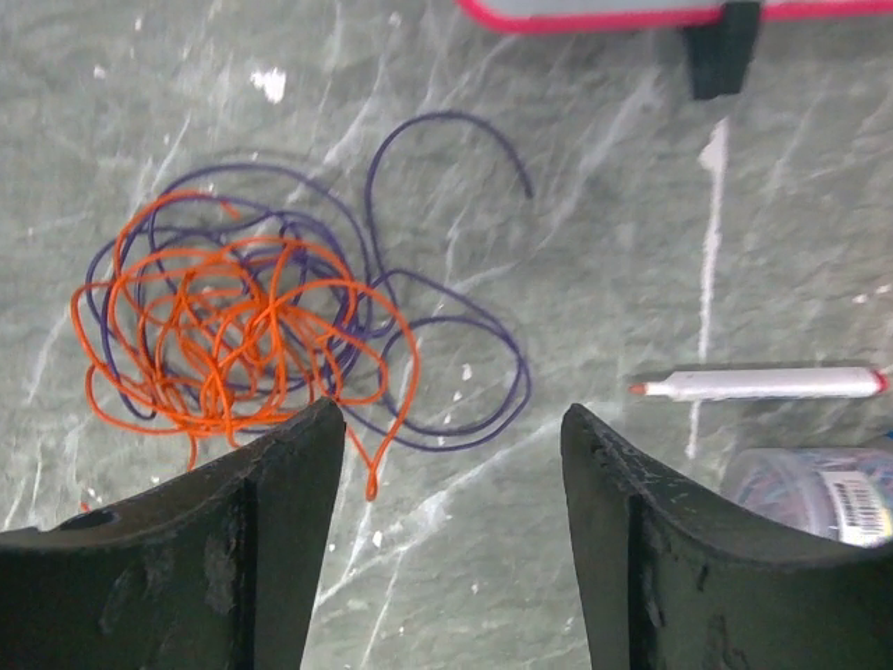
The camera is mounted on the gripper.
For alignment with the marker at pixel x=796, y=383, would you move the gripper left or right? The marker at pixel x=796, y=383 lies to the gripper's right.
how far is the marker at pixel x=796, y=383 in front of gripper along the direction its pointing
[cm] Projected onto the approach axis, the distance from the fingertips to the marker at pixel x=796, y=383 comes to 6.7 centimetres.
